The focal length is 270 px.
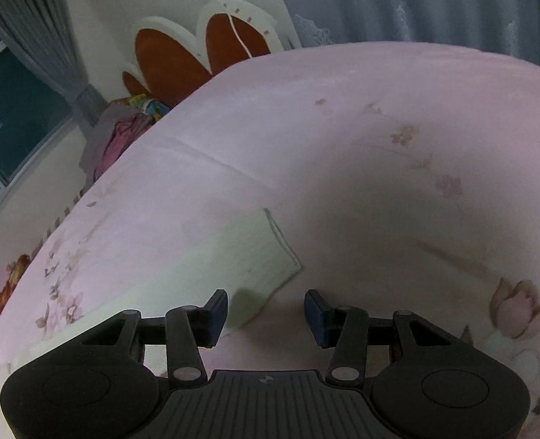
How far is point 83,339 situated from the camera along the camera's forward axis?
0.201 ft

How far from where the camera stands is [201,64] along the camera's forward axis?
0.80 metres

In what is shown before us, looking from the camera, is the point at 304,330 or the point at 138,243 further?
the point at 138,243

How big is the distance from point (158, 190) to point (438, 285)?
0.959 ft

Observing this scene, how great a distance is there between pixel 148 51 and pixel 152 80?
193mm

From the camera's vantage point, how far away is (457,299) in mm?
106

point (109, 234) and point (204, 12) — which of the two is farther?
point (204, 12)

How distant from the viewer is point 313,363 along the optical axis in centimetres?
11.7

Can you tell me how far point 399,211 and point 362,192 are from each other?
31 millimetres

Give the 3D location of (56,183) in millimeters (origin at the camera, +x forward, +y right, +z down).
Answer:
(1243, -1320, -241)

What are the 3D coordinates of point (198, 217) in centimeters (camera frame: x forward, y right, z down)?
(22.8, -6.3, -0.2)

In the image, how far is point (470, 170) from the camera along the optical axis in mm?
149

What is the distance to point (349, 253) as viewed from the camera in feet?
0.49

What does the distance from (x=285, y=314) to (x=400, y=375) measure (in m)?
0.10

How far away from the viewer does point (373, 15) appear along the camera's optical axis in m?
0.33

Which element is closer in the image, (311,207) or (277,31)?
(311,207)

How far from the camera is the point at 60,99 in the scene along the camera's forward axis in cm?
113.3

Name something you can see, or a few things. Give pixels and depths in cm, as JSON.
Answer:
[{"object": "bedspread", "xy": [339, 144], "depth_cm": 21.9}]
